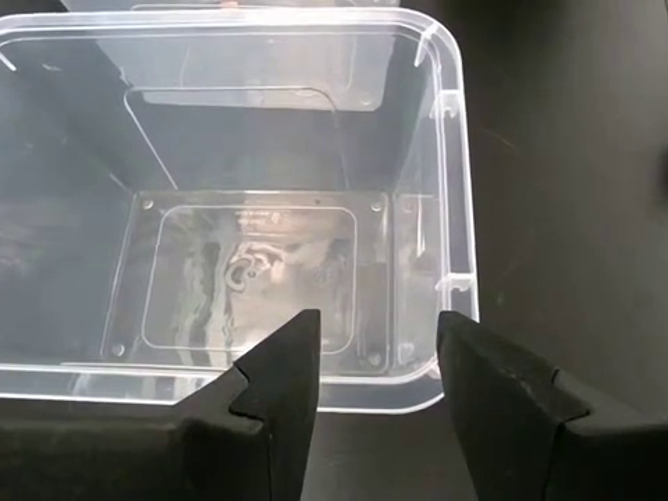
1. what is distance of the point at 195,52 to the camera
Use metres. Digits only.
0.252
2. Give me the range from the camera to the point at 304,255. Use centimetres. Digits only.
35.1
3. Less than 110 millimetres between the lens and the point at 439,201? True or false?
false
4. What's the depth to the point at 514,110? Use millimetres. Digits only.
395
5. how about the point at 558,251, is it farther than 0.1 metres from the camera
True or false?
true
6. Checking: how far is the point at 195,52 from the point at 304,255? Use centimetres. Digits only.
16.0
